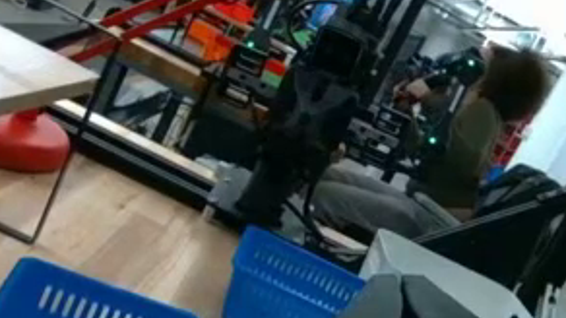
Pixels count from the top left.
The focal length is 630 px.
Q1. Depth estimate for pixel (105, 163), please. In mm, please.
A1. 761 millimetres

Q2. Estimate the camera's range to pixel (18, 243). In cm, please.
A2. 51.7 centimetres

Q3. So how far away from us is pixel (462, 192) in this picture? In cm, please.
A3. 207.8 centimetres

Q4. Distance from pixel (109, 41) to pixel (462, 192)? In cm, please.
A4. 161.7 centimetres

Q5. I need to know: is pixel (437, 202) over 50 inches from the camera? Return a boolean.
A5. true

